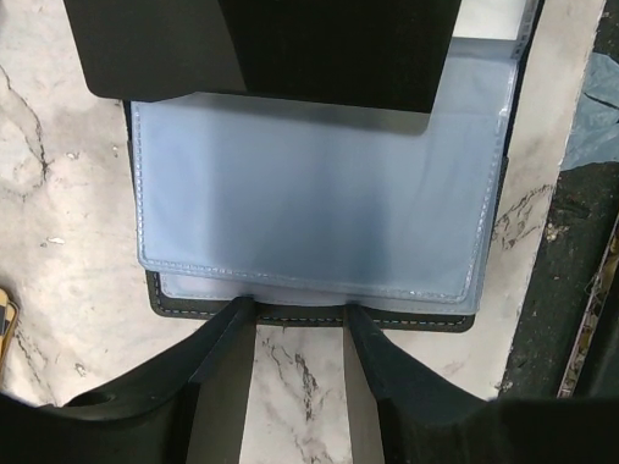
Input: Give me the depth of the point at (x=535, y=300).
Output: 170 mm
Input: depth from camera for the point at (x=219, y=242)
Output: 130 mm
Input: Less than 200 mm from the camera: is that where the point at (x=175, y=299) is? Return a boolean.
Output: true
Input: how far is the point at (x=97, y=172) from the point at (x=162, y=32) in real life
Output: 51 mm
Input: From the camera, how far is the point at (x=97, y=172)?
Output: 141 mm
Input: Which is farther away in this picture, the point at (x=88, y=286) or the point at (x=162, y=32)?
Output: the point at (x=88, y=286)
